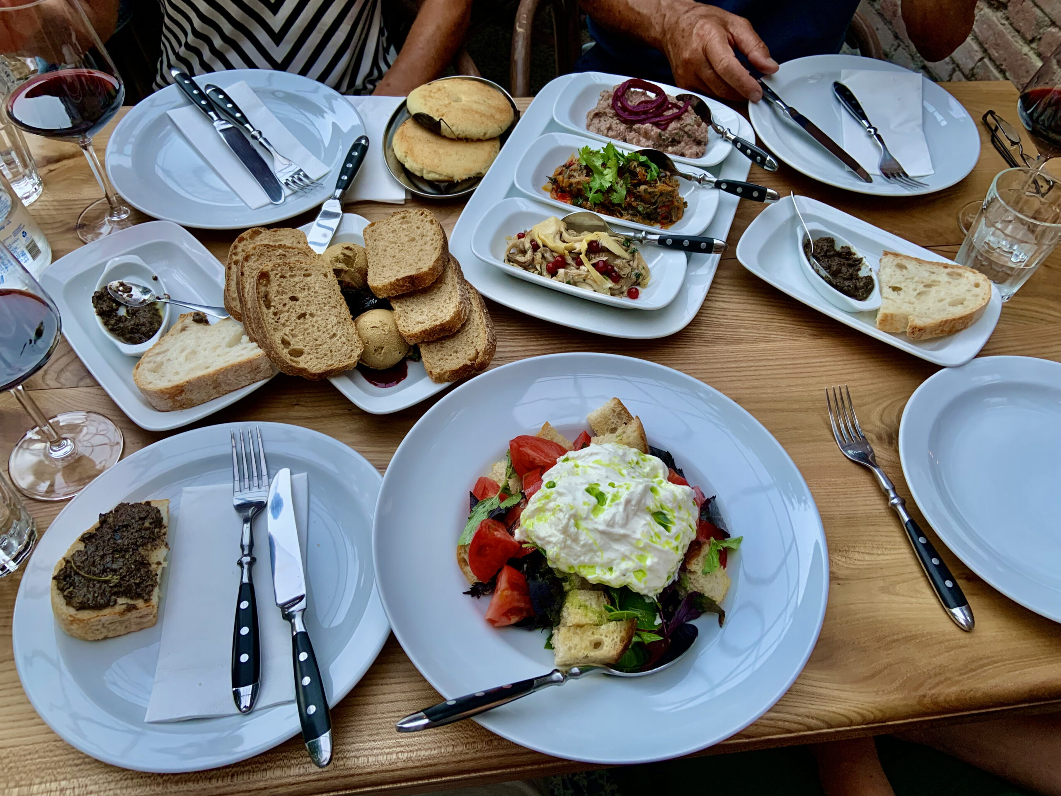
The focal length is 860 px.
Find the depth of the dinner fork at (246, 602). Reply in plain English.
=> The camera is separated from the dinner fork at (246, 602) by 0.564 m.
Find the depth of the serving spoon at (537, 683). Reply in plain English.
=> The camera is separated from the serving spoon at (537, 683) by 0.526 m.
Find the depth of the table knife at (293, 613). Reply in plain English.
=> The camera is separated from the table knife at (293, 613) by 0.559 m.
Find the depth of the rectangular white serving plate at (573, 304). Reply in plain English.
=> The camera is separated from the rectangular white serving plate at (573, 304) by 0.766 m.
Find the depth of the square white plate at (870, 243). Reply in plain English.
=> The camera is separated from the square white plate at (870, 243) by 0.828 m.
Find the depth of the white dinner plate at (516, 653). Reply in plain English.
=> The camera is separated from the white dinner plate at (516, 653) by 0.561 m.
